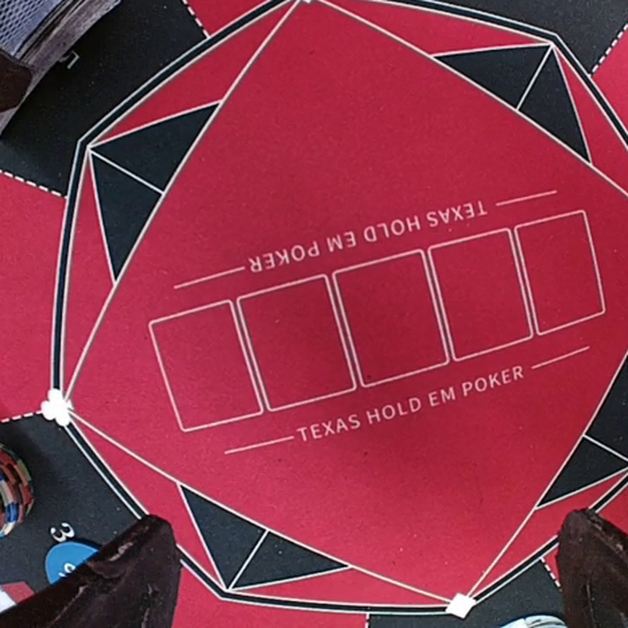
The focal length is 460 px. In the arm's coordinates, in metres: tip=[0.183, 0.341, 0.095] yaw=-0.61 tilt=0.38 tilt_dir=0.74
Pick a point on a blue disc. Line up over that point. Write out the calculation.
Blue disc: pixel (65, 557)
Where the gripper would land: (349, 433)
Offset right in the picture ≈ -0.138 m
Offset up in the picture ≈ -0.066 m
Picture right, in the arm's axes = (cos(yaw), sin(yaw)) = (cos(-0.61), sin(-0.61)) = (0.820, -0.573)
Picture up, in the arm's axes = (-sin(yaw), cos(yaw)) = (0.573, 0.820)
Move = offset right × picture right + offset up × picture up = -0.138 × (0.820, -0.573) + (-0.066) × (0.573, 0.820) = (-0.151, 0.025) m
Goal = tip + move = (0.183, 0.341) + (-0.151, 0.025) = (0.032, 0.366) m
Distance to move = √((-0.151)² + 0.025²) = 0.153 m
Already lined up (within 0.02 m)? 0.153 ≥ 0.02, so no
